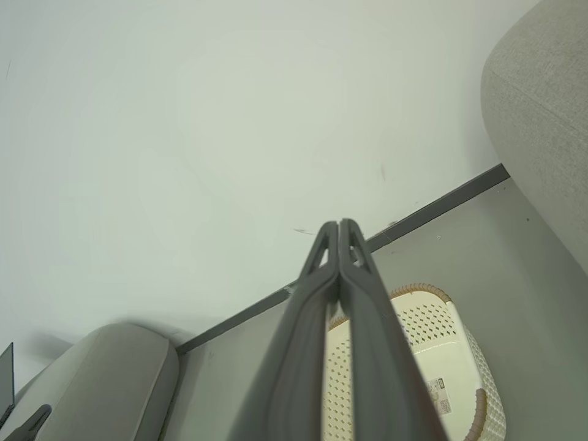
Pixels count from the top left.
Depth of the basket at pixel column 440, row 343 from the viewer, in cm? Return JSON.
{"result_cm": 49.8}

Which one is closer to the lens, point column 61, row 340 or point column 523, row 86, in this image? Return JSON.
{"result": "point column 523, row 86"}

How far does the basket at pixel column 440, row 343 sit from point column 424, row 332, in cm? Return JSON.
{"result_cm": 3.5}

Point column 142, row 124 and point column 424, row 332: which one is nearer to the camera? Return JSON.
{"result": "point column 424, row 332"}

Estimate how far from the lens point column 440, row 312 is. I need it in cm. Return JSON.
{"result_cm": 45.2}

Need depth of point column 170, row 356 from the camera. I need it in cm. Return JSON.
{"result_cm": 112.2}

